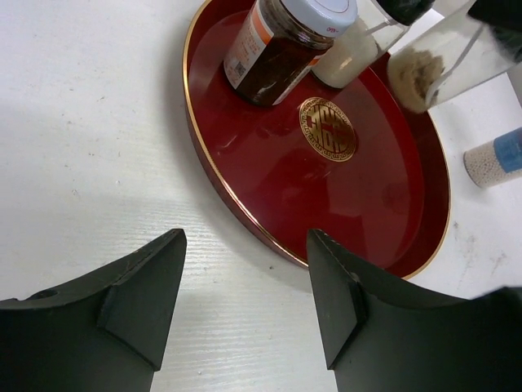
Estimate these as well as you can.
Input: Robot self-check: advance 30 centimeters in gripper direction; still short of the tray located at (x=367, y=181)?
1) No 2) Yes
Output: 1)
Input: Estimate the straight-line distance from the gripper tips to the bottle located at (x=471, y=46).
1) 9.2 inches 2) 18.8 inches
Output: 1)
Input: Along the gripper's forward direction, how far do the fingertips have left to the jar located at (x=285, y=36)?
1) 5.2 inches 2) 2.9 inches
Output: 1)
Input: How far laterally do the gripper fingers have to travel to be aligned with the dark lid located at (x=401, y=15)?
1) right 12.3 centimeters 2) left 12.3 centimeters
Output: 1)
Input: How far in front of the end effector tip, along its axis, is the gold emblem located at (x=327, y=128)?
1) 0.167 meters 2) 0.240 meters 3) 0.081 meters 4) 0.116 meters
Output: 1)
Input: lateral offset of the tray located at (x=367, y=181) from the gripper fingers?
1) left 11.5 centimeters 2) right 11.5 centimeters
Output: 2)
